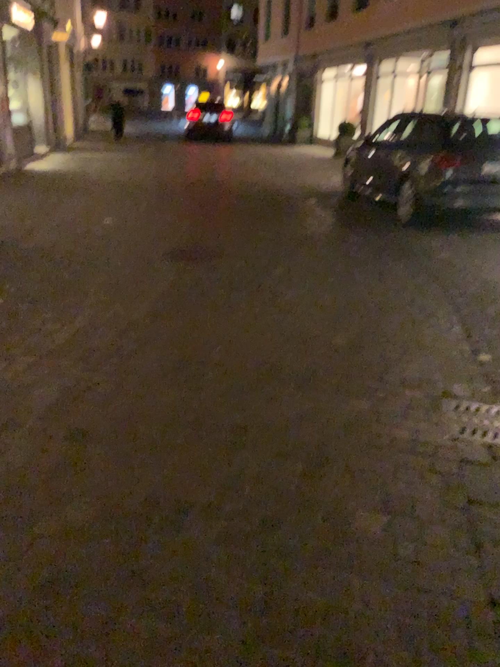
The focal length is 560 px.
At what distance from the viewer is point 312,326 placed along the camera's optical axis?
12.5ft

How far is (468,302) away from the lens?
15.0ft

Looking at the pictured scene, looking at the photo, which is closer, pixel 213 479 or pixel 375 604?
pixel 375 604

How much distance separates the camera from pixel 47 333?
3529mm

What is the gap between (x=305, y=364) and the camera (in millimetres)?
3215

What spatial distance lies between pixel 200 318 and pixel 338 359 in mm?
1053

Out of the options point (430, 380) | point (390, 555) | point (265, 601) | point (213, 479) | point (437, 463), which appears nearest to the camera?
point (265, 601)

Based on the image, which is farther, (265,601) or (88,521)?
(88,521)

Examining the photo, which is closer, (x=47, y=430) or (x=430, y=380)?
(x=47, y=430)

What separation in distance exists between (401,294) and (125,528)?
11.0ft

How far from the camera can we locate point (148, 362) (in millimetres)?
3164

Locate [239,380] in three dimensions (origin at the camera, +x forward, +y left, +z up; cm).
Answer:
(298, 5, -29)

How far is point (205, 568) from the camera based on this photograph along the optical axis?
1724 millimetres

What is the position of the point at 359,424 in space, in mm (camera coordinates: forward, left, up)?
(2623, -519, -463)

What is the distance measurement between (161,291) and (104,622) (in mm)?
3062

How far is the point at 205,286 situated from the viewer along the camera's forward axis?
14.8 feet

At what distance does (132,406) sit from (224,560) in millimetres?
1095

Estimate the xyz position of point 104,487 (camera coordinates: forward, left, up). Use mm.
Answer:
(2082, 541, -601)

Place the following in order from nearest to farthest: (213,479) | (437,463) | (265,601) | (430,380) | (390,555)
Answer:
(265,601), (390,555), (213,479), (437,463), (430,380)

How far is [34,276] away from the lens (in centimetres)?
468

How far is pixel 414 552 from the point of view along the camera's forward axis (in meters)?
1.85

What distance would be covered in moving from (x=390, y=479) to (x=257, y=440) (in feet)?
1.90

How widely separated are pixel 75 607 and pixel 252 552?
55 centimetres
